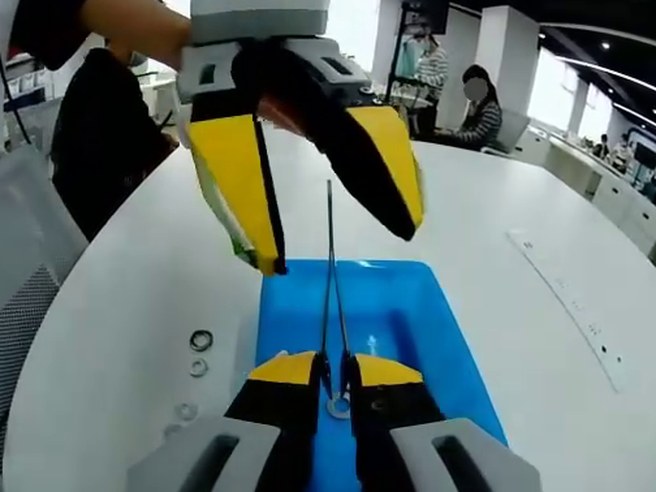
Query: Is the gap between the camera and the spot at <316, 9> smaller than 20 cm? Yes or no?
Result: Yes.
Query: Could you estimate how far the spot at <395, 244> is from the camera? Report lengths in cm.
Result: 30.8 cm.
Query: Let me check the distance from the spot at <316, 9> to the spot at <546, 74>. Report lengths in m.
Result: 5.661 m.
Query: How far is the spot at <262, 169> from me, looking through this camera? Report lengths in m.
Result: 0.074 m.
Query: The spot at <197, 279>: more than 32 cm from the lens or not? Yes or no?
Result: No.
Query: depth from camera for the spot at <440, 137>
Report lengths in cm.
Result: 189.1 cm.
